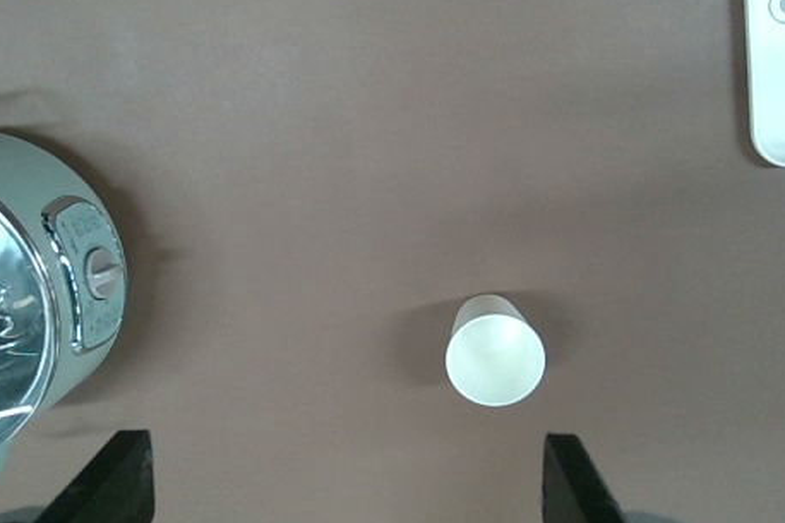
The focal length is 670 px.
- end effector lateral offset to the cup at (496, 352): right 9.4 cm
- jaw tips to the cup at (496, 352) forward along the approach axis: 35.8 cm
